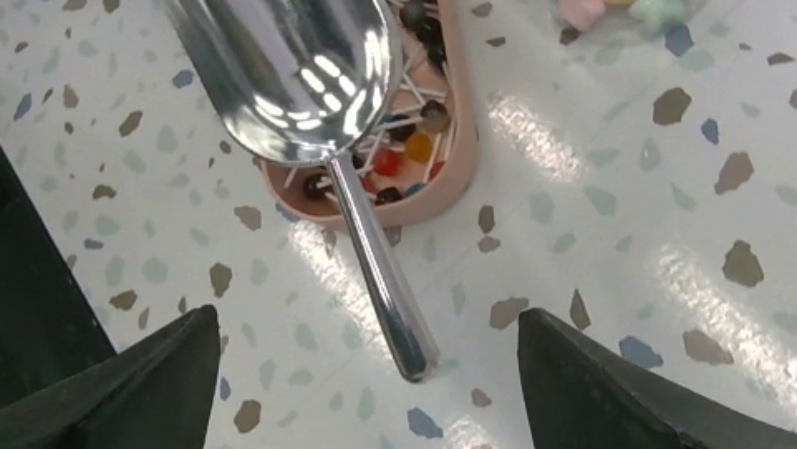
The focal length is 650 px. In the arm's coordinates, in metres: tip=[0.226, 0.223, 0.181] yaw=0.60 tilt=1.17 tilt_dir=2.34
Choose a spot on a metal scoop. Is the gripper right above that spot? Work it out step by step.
Metal scoop: pixel (284, 24)
Spot straight below the gripper: (504, 370)
Gap right in the picture ≈ -0.029 m
Gap up in the picture ≈ 0.089 m
Picture right, in the arm's axes = (cos(yaw), sin(yaw)) = (cos(0.60), sin(0.60)) = (0.825, 0.565)
Picture up, in the arm's axes = (-sin(yaw), cos(yaw)) = (-0.565, 0.825)
Move = gap right × picture right + gap up × picture up = -0.029 × (0.825, 0.565) + 0.089 × (-0.565, 0.825) = (-0.074, 0.057) m
New position = tip + move = (0.226, 0.223) + (-0.074, 0.057) = (0.152, 0.280) m
Length of the move = √((-0.074)² + 0.057²) = 0.093 m
Lined up (within 0.02 m)? 0.093 ≥ 0.02, so no
